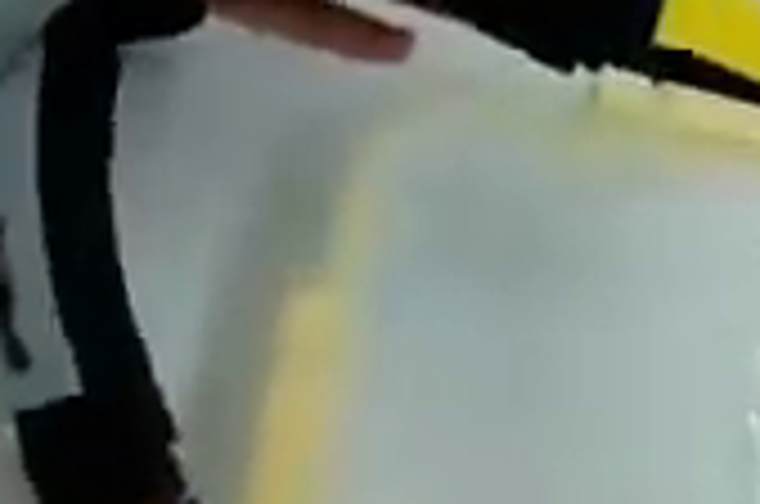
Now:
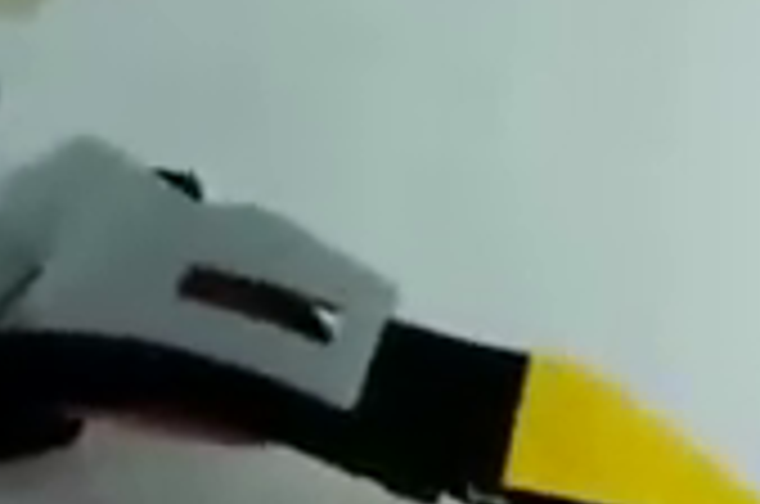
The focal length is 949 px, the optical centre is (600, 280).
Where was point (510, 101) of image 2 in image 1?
out of view
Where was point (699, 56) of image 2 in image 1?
out of view
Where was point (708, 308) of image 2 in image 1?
hidden
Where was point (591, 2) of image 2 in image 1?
out of view
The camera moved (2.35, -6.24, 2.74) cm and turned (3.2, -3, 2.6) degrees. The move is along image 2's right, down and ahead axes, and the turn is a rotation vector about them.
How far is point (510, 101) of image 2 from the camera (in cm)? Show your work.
In image 1: out of view, so can't triangulate
Depth by eye: about 24.1 cm
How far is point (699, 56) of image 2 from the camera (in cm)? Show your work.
In image 1: out of view, so can't triangulate
Depth by eye: about 25.6 cm
